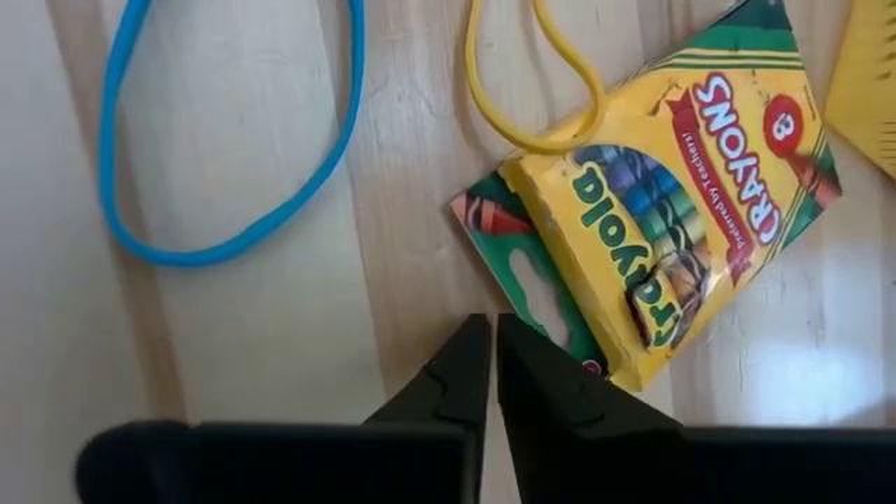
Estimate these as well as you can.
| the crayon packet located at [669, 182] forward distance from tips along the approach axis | 0.3 in |
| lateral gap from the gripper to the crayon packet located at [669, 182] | right 1.6 in |
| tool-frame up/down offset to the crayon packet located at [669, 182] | up 1.4 in |
